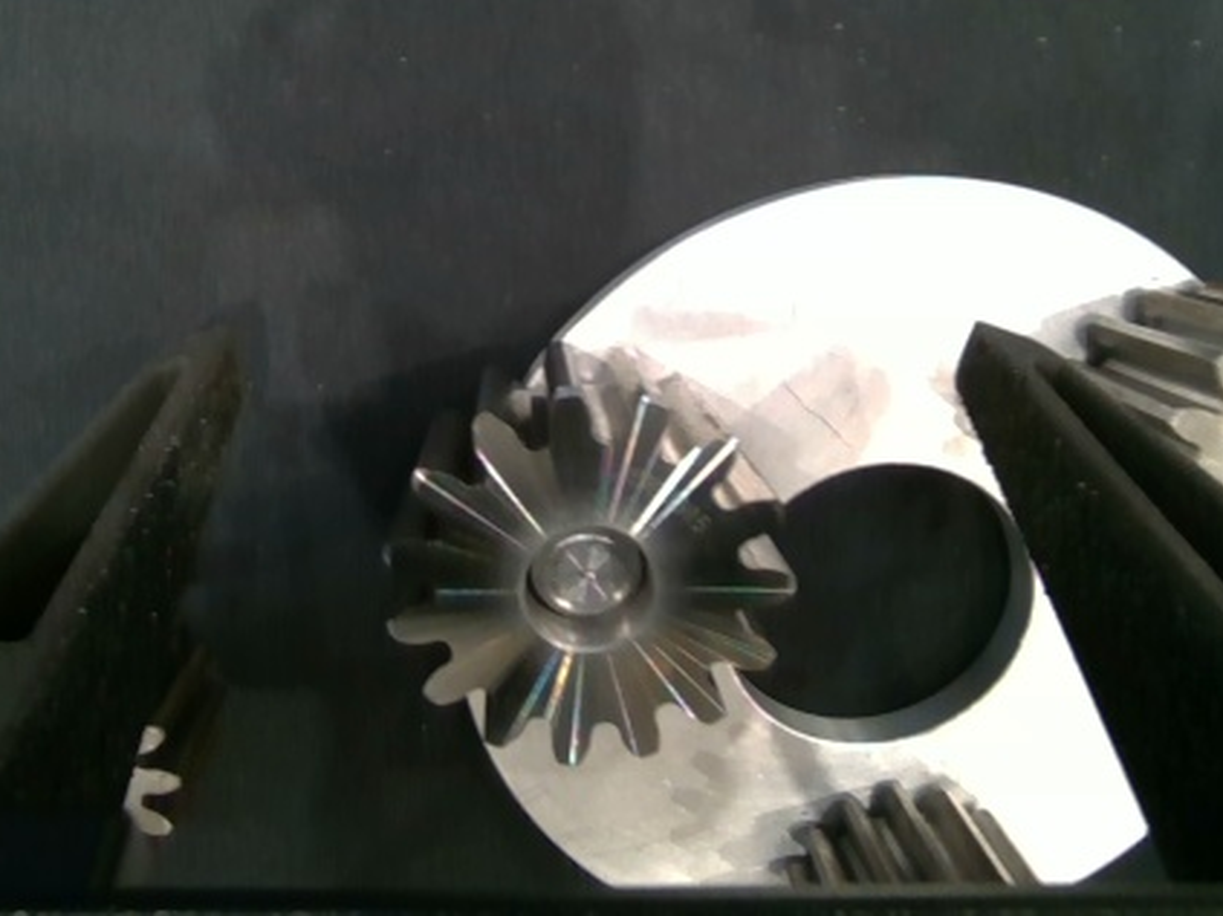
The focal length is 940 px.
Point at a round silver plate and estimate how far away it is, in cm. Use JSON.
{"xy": [805, 307], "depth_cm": 14.3}
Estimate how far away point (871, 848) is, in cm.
15.3
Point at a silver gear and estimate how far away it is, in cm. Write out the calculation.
Position in the image: (594, 570)
Edge pixels: (481, 690), (703, 443)
Size in the image = √((703 - 481)² + (690 - 443)²) = 332 px
Physical size ≈ 4.3 cm
Depth = focal length · physical size / size in the image = 940 · 4.3 / 332 = 12.2 cm
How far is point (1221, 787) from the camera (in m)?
0.08
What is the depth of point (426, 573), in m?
0.11
